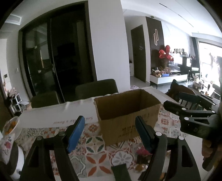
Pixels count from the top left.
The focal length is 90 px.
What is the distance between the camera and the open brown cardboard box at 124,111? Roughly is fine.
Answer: 42 cm
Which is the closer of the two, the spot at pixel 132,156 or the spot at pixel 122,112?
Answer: The spot at pixel 132,156
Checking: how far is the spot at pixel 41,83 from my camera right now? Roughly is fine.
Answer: 131 cm
